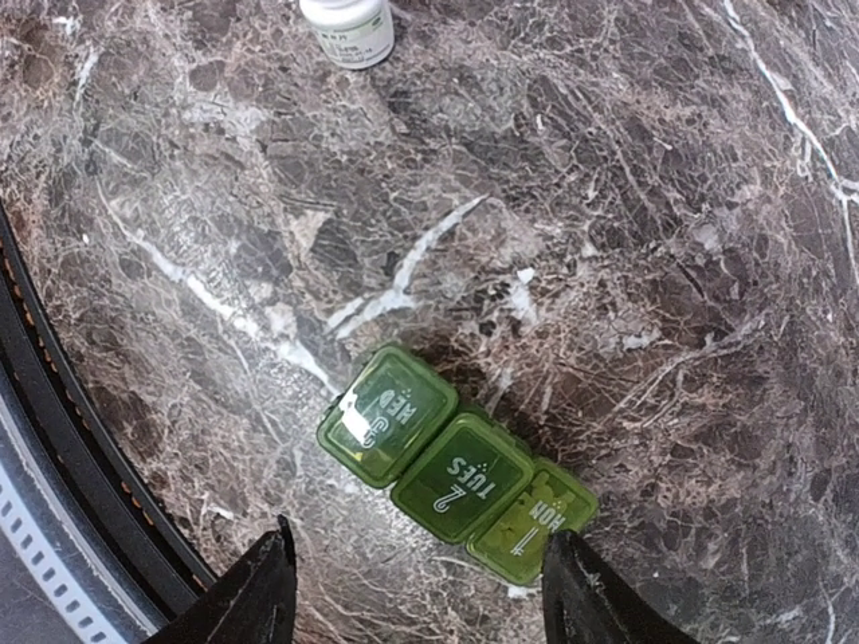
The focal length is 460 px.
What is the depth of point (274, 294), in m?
0.161
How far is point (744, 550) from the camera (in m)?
0.153
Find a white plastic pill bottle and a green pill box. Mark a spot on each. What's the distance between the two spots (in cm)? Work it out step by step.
White plastic pill bottle: at (353, 30), depth ≈ 13.0 cm
Green pill box: at (397, 403), depth ≈ 13.3 cm
Offset across the image ≈ 12.1 cm
Depth offset = 13.3 − 13.0 = 0.3 cm
Distance = √(offset across the image² + depth offset²) = √(12.1² + 0.3²) = 12.1 cm
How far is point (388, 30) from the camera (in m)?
0.142
